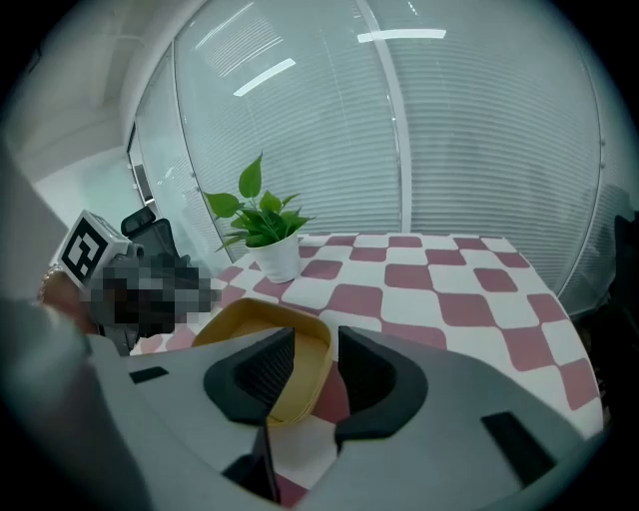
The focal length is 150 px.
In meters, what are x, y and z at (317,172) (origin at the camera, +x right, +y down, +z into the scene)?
(-0.005, -0.293, 0.520)

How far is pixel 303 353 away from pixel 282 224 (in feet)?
0.70

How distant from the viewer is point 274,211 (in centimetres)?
25.8

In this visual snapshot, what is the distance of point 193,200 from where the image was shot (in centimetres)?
84.6

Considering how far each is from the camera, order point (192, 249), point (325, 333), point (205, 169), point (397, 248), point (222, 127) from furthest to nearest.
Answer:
point (192, 249) → point (205, 169) → point (222, 127) → point (397, 248) → point (325, 333)

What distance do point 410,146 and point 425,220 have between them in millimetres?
254

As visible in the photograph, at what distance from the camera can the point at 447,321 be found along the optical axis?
0.15 metres

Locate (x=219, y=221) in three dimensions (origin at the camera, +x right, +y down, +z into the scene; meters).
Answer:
(-0.633, -0.193, 0.850)

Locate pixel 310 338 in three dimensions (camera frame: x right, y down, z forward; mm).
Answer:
(-11, 111, 175)

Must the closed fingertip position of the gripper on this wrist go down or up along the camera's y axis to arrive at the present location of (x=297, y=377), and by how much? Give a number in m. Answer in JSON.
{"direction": "down", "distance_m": 0.089}

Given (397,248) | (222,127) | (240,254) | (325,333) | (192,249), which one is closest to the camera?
(325,333)

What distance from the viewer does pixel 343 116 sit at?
0.39 meters

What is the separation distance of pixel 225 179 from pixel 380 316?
879 millimetres

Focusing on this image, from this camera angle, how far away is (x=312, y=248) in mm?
429

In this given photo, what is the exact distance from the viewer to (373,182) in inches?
18.49

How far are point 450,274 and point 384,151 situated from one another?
1.329 feet

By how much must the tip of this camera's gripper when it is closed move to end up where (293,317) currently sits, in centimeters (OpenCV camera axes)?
(-2.4, 2.9, 6.9)

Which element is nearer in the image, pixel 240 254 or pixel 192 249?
pixel 240 254

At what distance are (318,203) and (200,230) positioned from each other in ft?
3.31

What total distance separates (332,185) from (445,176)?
1.271 feet

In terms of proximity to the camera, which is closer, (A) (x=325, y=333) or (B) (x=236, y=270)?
(A) (x=325, y=333)

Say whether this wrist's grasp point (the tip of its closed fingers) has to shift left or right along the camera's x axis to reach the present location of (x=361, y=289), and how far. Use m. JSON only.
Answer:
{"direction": "right", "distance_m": 0.082}

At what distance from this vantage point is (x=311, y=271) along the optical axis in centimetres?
32.6

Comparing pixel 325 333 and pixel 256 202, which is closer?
pixel 325 333

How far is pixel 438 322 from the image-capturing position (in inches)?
6.24

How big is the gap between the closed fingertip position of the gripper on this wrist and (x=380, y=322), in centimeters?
13.0

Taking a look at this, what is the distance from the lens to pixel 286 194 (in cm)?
61.1
